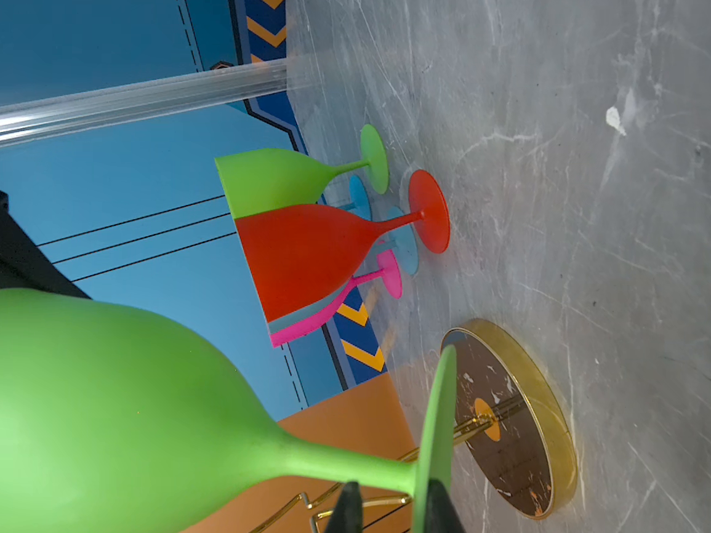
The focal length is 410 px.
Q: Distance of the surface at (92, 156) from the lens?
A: Roughly 0.788 metres.
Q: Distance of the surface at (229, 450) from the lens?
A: Roughly 0.126 metres.
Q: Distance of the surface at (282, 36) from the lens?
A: Roughly 0.796 metres.
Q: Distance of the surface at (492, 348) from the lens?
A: Roughly 0.305 metres.
